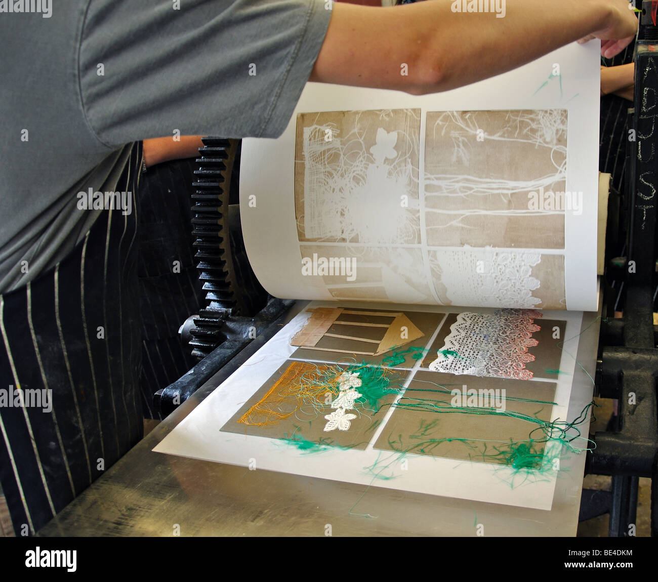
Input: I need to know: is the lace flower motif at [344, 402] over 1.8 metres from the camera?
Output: no
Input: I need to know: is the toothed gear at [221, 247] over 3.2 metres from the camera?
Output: no
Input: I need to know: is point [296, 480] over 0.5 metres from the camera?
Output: yes
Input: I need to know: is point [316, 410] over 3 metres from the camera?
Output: no
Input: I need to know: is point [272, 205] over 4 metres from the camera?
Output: no
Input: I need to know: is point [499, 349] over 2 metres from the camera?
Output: no
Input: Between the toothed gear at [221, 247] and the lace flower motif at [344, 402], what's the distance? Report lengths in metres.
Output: approx. 0.42 metres
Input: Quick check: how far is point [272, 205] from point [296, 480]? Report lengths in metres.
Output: approx. 0.53 metres
